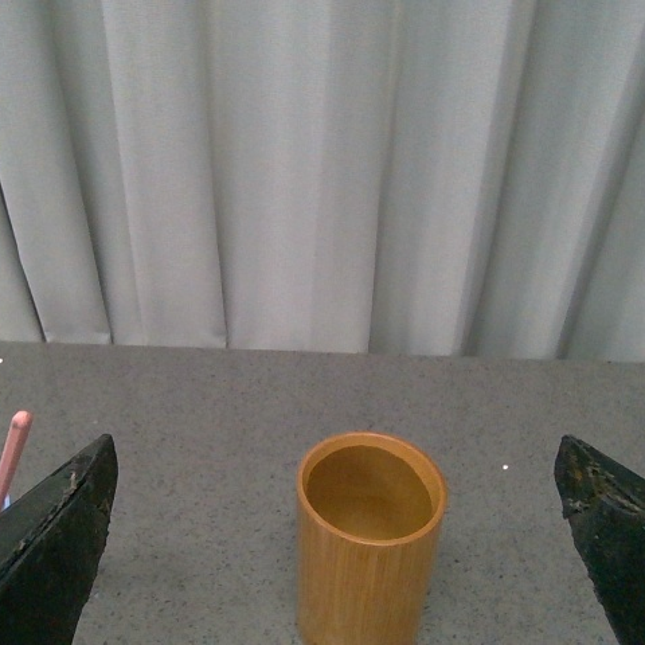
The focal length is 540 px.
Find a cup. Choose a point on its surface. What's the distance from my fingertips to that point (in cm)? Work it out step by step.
Where the fingertips would meet: at (323, 449), depth ≈ 10.0 cm
Cup: at (371, 491), depth ≈ 34.7 cm
Forward = object depth - fingertip depth = 34.7 - 10.0 = 24.7 cm
Right of the fingertips ≈ 5.1 cm
Down from the fingertips ≈ 8.3 cm
Straight-line distance = √(forward² + right² + down²) = √(24.7² + 5.1² + 8.3²) = 26.6 cm
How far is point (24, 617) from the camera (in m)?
0.07
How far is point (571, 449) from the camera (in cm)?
9.5
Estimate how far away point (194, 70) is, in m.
0.49
